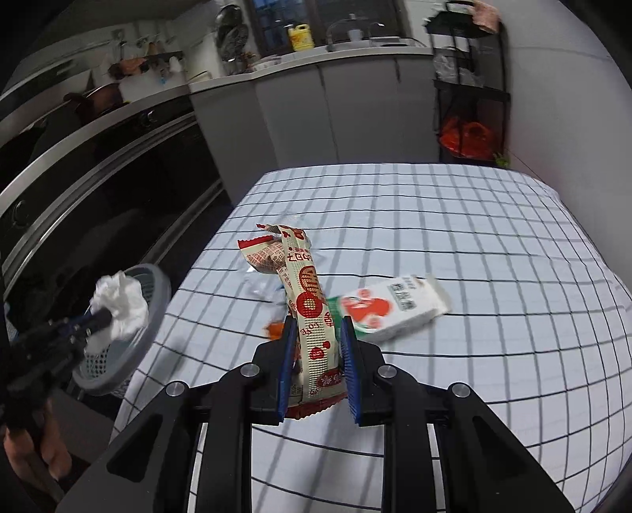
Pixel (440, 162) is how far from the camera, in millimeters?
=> 1029 mm
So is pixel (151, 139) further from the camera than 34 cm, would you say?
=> yes
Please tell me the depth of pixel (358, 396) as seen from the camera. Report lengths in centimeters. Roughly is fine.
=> 7 cm
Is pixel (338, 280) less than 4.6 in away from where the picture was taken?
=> no
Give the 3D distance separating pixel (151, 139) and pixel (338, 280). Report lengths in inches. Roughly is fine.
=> 27 in
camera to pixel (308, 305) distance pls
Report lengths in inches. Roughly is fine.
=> 4 in
